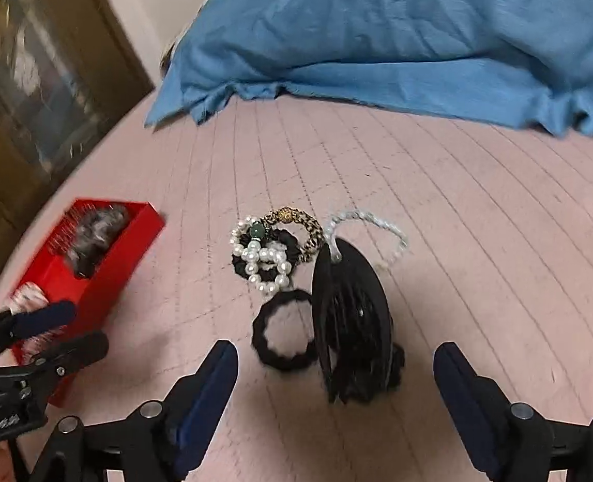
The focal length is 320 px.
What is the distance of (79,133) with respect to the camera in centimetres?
93.1

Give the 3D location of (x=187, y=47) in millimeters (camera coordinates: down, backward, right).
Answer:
(-395, -537, -233)

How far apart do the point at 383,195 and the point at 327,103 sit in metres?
0.206

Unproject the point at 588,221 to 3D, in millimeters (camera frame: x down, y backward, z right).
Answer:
(-20, -165, 219)

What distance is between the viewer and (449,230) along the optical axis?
0.686 ft

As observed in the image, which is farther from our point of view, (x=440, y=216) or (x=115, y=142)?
(x=115, y=142)

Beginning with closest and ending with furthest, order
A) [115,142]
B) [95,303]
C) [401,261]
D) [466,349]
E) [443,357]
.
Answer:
1. [443,357]
2. [466,349]
3. [401,261]
4. [95,303]
5. [115,142]

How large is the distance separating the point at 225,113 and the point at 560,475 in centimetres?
58.3

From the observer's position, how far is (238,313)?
0.226 metres

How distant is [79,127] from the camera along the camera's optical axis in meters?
0.925

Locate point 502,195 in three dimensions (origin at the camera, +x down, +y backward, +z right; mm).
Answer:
(-39, -211, 160)

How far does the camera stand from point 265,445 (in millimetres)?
158

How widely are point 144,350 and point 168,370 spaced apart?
1.42 inches

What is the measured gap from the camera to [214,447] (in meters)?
0.165

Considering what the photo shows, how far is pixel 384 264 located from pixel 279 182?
0.144 metres

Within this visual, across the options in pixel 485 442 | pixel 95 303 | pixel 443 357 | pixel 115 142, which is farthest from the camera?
pixel 115 142

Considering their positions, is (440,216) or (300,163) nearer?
(440,216)

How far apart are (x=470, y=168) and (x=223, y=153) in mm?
290

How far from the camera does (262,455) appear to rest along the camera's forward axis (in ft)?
0.504

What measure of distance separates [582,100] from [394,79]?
23.5 centimetres

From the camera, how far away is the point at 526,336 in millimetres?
144

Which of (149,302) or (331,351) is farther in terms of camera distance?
(149,302)

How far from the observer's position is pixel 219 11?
0.533 m
